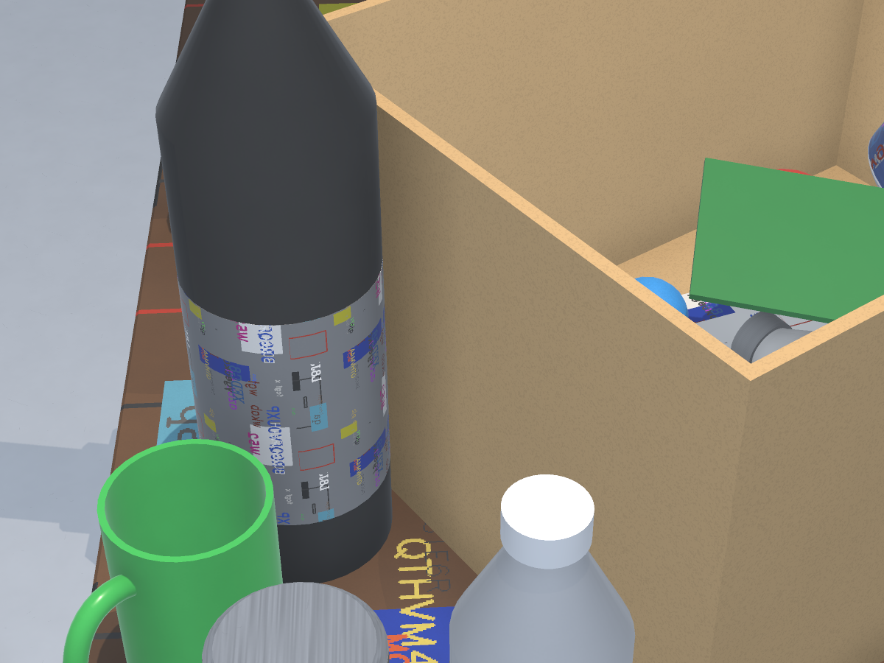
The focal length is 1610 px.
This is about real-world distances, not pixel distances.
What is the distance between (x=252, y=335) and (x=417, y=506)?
16.4 centimetres

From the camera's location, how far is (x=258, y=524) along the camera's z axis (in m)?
0.64

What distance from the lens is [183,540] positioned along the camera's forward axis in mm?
705

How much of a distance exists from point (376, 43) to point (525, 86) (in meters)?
0.10

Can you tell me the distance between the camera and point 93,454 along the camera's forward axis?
2.04 metres

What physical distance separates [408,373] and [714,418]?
216mm

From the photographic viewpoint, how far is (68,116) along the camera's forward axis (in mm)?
2686

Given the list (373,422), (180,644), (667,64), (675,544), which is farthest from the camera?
(667,64)

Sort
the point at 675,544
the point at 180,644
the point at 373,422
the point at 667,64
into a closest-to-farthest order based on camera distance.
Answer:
1. the point at 675,544
2. the point at 180,644
3. the point at 373,422
4. the point at 667,64

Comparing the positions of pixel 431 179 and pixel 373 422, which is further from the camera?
pixel 373 422

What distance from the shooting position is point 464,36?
781 mm

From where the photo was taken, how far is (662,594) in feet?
2.05

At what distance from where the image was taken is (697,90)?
90.7 cm

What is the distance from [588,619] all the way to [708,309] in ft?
1.23

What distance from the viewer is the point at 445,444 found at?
0.73 m

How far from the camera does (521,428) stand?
2.197 feet

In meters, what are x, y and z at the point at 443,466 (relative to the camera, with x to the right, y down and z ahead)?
(0.001, 0.062, 0.746)

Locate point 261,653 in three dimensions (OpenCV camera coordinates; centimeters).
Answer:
(-6.3, 11.3, 56.6)

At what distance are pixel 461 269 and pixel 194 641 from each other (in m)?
0.18

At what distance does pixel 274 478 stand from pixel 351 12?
21.3 cm

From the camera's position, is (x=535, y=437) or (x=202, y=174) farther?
(x=535, y=437)

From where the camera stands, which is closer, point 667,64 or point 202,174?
point 202,174

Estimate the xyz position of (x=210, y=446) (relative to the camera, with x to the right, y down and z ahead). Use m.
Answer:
(-0.097, 0.048, 0.672)
